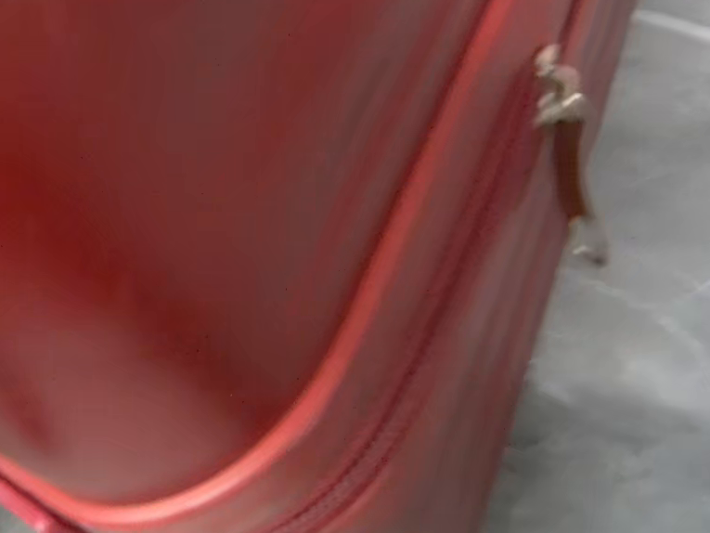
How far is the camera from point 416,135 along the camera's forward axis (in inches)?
4.00

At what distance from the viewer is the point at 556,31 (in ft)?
0.46

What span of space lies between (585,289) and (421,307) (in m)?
0.16

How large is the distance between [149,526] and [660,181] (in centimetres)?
23.5

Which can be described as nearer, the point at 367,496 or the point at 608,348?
the point at 367,496

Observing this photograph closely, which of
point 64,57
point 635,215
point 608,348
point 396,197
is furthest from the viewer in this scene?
point 635,215

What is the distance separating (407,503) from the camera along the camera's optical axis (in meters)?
0.13

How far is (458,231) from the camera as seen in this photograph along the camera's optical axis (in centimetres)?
11.7

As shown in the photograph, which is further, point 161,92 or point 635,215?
point 635,215

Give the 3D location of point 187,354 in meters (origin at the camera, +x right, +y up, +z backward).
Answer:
(-0.020, -0.010, -0.071)

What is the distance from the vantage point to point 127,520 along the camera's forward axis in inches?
3.54

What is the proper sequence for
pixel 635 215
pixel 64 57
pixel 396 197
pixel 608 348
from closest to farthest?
pixel 64 57 → pixel 396 197 → pixel 608 348 → pixel 635 215

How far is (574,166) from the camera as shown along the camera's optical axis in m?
0.16

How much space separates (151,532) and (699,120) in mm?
257

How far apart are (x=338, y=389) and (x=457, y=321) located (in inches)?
1.41

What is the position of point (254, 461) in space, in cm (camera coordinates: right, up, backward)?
(-1.4, -2.5, -8.7)

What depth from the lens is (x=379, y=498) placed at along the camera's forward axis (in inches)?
4.49

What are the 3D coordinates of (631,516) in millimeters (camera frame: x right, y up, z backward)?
(78, -69, -214)

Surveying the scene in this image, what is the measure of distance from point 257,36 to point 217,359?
35 millimetres

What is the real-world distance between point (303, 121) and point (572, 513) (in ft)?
0.59

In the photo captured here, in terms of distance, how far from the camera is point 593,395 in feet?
0.77

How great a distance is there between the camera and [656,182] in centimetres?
26.7
